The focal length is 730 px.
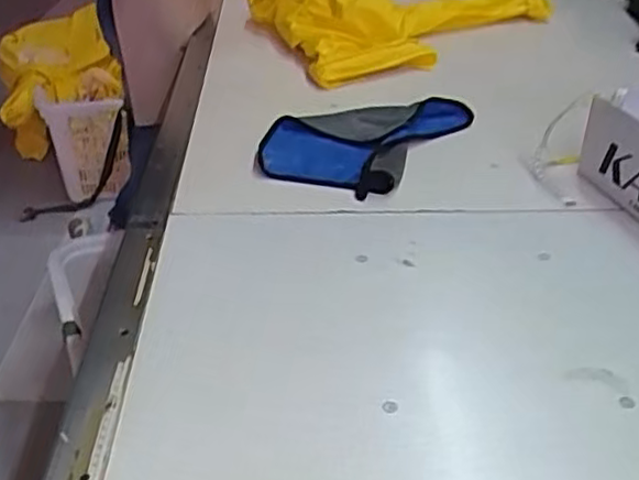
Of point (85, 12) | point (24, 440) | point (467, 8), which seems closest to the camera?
point (24, 440)

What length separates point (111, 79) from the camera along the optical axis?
241.9 centimetres

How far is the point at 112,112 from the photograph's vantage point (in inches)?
94.47

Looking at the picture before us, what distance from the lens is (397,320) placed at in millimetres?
810

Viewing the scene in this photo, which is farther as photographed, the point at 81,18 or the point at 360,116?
the point at 81,18

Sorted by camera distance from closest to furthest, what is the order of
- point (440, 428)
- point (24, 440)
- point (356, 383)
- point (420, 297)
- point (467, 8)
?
1. point (440, 428)
2. point (356, 383)
3. point (420, 297)
4. point (24, 440)
5. point (467, 8)

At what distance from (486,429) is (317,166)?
516 millimetres

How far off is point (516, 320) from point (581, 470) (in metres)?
0.205

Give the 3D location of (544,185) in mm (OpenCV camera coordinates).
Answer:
(334, -81, 1087)

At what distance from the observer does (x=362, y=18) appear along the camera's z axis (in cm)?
148.3

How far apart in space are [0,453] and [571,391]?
1495 millimetres

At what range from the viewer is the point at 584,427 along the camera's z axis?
2.174 ft

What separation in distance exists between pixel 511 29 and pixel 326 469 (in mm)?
1757

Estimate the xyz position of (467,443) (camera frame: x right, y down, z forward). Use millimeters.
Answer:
(129, 176, 637)

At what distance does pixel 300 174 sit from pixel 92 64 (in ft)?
5.449

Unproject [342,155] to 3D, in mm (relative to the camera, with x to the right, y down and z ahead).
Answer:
(37, -133, 1162)

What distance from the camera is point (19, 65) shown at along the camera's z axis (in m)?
2.580

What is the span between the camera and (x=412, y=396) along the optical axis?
682 millimetres

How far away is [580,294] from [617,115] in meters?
0.392

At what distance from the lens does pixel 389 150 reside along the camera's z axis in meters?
1.187

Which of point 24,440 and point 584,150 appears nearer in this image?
point 584,150

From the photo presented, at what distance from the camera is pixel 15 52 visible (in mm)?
2610

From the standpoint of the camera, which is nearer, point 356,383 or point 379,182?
point 356,383
